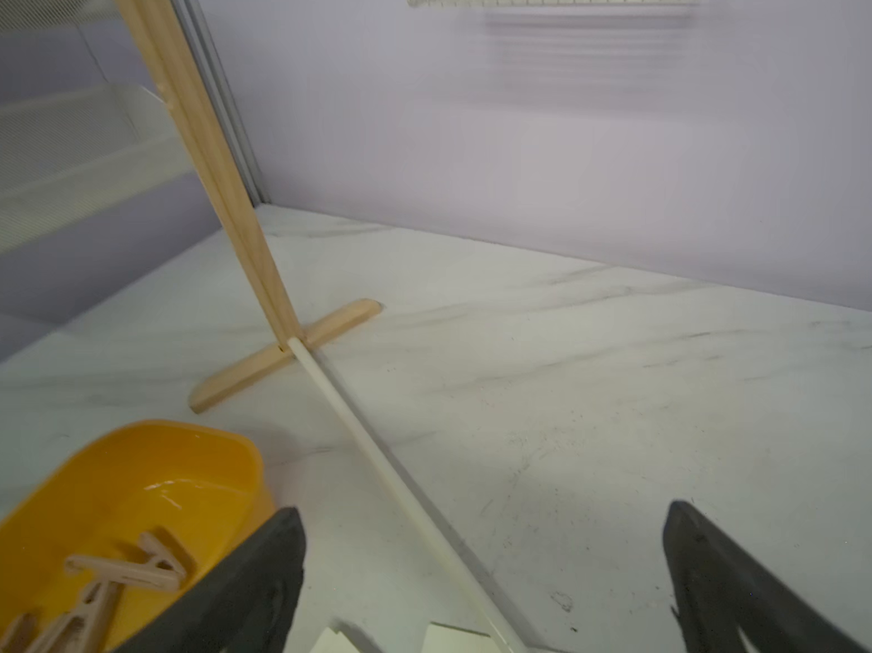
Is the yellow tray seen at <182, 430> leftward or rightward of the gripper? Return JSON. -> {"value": "left"}
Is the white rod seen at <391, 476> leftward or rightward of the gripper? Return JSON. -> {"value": "left"}
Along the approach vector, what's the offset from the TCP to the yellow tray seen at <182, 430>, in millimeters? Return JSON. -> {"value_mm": 169}
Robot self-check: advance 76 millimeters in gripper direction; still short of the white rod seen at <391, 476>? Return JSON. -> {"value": true}
